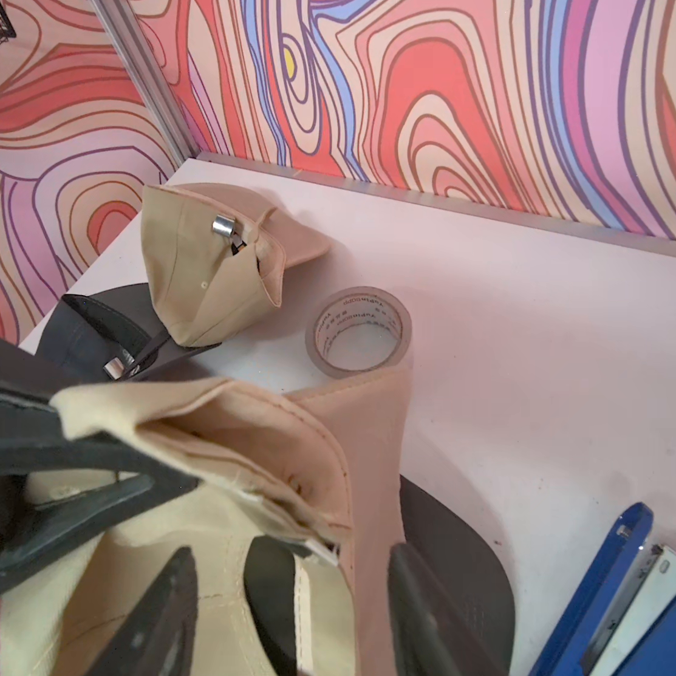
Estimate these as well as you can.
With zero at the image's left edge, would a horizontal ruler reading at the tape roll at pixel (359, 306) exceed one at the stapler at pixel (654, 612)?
No.
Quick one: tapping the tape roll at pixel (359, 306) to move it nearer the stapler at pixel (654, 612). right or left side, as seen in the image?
Left.
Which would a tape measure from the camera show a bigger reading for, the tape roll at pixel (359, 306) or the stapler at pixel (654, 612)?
The tape roll.
